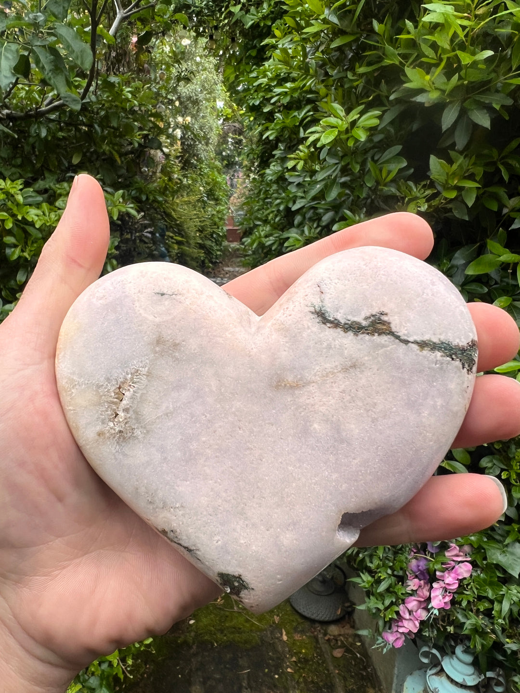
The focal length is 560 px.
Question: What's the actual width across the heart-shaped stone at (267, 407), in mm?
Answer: 112 mm

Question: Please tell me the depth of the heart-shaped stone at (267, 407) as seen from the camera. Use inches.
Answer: 6.2 in

